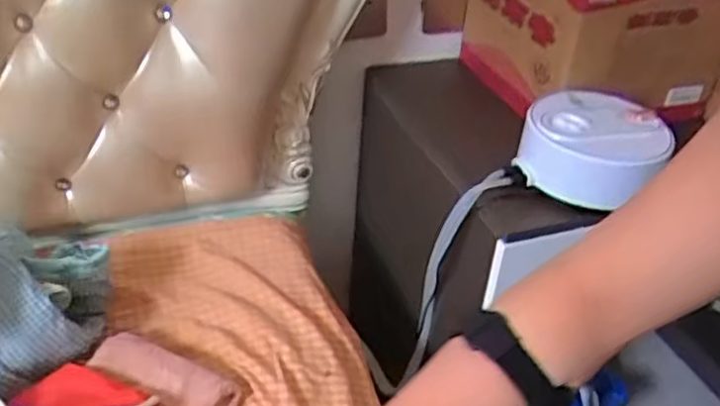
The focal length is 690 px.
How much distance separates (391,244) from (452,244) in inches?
17.64

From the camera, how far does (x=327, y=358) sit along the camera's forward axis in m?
1.01

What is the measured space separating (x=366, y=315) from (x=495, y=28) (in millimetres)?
651

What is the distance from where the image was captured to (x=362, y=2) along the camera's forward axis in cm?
120.7

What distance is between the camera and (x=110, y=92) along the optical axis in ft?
3.43

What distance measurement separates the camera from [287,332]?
102.7 centimetres

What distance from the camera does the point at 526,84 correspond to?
57.03 inches

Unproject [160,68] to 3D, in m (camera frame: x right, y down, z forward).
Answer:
(-0.305, -0.205, 1.065)

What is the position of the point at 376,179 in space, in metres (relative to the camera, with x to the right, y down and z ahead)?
(0.034, -0.048, 1.448)

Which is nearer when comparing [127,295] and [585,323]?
[585,323]

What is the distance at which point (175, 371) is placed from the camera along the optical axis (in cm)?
90.6

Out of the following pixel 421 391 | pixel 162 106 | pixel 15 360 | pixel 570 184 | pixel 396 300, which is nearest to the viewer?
pixel 421 391

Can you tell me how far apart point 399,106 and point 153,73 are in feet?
1.68

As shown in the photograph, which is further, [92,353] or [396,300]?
[396,300]

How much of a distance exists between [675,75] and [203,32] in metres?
0.80

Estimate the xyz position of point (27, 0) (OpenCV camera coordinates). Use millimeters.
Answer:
(-521, -316, 1087)

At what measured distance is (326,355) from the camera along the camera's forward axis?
1015 mm

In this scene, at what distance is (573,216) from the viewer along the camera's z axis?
3.157ft

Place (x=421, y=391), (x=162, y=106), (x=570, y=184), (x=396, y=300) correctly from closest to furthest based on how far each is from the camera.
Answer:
(x=421, y=391)
(x=570, y=184)
(x=162, y=106)
(x=396, y=300)

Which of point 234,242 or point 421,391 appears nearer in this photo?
point 421,391

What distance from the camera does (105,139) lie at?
3.341 ft

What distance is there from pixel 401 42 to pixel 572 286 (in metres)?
1.00

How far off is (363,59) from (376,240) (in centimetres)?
38.6
